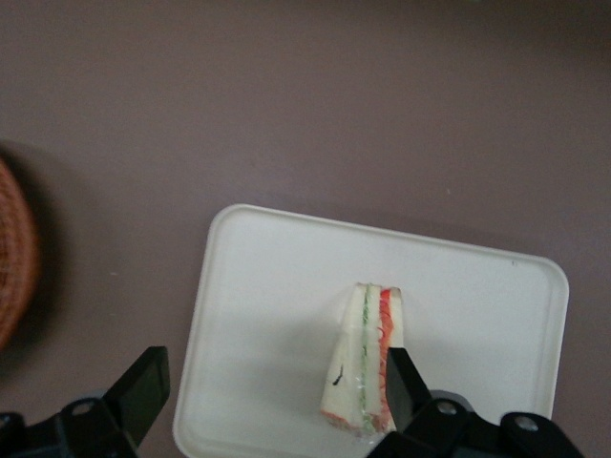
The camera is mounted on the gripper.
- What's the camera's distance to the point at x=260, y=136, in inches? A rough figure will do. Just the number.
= 16
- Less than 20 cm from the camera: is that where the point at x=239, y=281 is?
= nope
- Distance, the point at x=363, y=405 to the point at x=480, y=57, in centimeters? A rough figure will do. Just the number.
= 39
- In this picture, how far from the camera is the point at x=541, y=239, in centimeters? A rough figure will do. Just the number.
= 39
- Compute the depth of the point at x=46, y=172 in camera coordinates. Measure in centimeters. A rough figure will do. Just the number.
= 39
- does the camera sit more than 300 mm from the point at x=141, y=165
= yep
